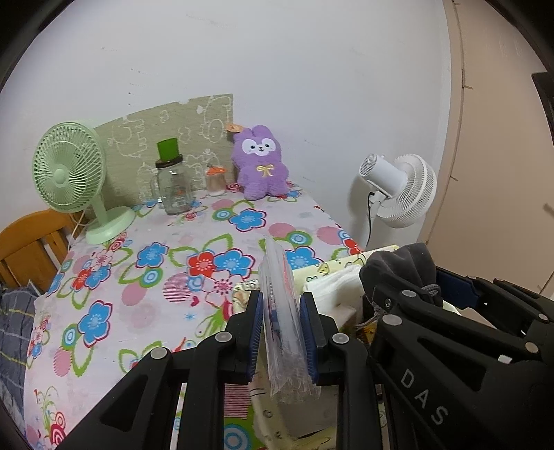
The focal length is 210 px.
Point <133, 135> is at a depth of 451 mm.
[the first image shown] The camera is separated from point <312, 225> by 447 mm.
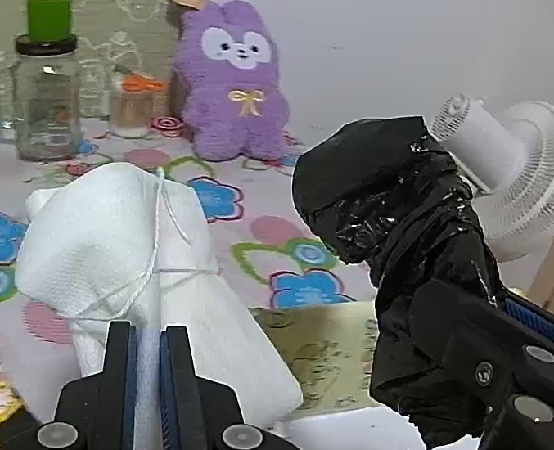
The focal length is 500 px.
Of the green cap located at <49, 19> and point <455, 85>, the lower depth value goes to the green cap located at <49, 19>.
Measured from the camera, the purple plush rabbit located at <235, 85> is 593 mm away.
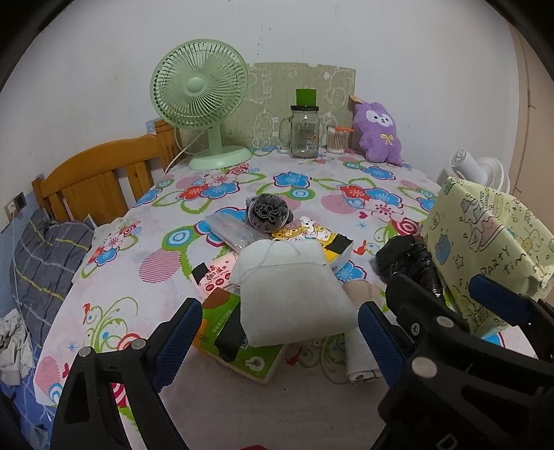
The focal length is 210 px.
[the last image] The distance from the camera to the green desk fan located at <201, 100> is 347 mm.
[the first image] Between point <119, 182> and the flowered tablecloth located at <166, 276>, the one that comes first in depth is the flowered tablecloth located at <166, 276>.
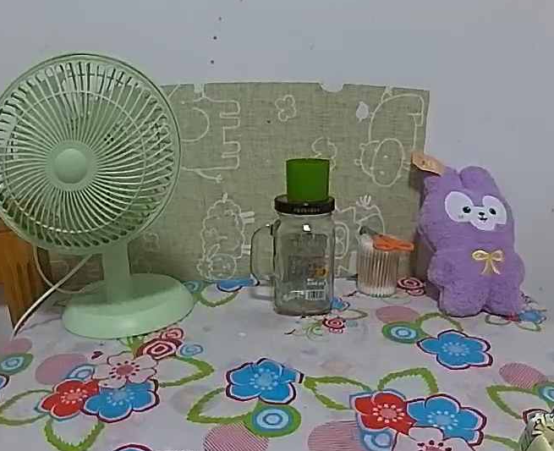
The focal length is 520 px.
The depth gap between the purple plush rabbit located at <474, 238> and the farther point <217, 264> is 126 mm.
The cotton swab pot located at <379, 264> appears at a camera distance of 689 mm.
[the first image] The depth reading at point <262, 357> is 119 mm.
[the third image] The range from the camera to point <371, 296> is 164 mm.
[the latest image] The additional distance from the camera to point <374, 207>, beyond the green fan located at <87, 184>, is 258 mm.
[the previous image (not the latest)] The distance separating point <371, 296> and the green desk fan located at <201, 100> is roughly 451 mm.
